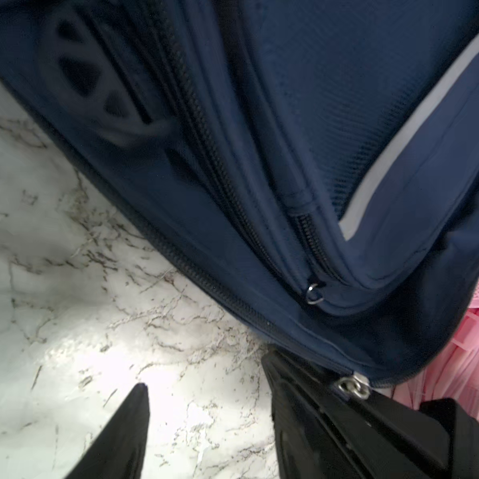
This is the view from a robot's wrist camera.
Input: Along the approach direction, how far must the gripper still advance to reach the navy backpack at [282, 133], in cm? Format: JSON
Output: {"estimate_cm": 2.7}
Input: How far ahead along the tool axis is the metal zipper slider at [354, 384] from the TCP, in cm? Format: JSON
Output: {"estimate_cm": 1.7}
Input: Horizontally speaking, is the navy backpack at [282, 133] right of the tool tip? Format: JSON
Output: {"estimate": true}
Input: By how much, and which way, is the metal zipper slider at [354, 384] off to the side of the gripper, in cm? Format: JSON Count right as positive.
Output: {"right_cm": 6.7}
